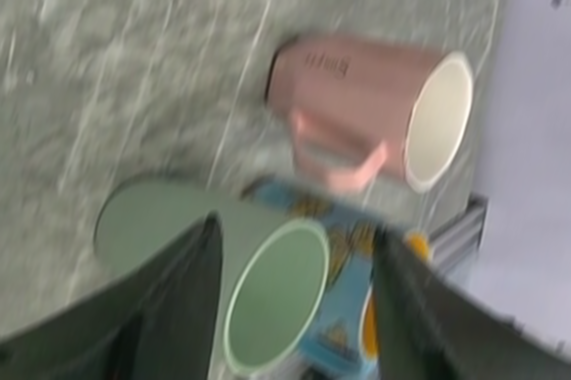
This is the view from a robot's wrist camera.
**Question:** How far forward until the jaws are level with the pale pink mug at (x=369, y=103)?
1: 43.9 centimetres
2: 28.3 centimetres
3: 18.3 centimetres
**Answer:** 3

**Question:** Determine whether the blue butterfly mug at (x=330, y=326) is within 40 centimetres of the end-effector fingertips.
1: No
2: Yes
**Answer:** 2

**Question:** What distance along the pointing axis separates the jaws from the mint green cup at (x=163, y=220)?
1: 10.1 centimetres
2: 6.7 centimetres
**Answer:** 1

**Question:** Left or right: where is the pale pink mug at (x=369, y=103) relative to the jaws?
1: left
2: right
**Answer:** 2

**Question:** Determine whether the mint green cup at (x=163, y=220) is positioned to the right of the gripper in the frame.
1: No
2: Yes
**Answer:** 1

